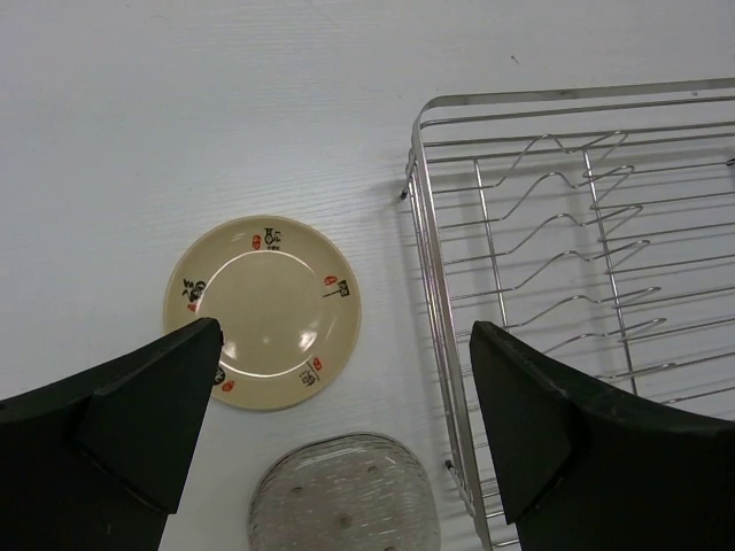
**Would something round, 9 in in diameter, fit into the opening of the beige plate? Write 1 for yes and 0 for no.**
0

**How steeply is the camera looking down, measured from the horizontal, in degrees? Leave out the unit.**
77

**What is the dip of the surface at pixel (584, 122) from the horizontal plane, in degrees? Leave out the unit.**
3

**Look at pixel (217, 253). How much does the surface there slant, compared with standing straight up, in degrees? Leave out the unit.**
62

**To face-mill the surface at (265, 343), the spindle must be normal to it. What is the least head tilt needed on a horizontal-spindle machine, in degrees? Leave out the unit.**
88

